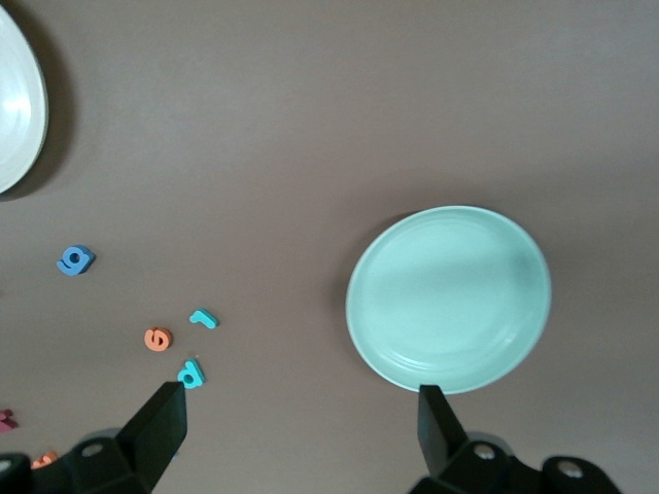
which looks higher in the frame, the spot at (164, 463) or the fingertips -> The fingertips.
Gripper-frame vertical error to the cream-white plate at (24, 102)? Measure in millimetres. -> 169 millimeters up.
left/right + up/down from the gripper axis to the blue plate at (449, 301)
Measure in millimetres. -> 134 millimeters right / 23 millimeters down.
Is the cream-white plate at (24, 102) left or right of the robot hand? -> Left.
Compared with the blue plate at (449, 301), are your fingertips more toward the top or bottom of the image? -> Bottom.
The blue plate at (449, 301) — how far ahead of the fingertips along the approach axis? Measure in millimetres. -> 244 millimeters.
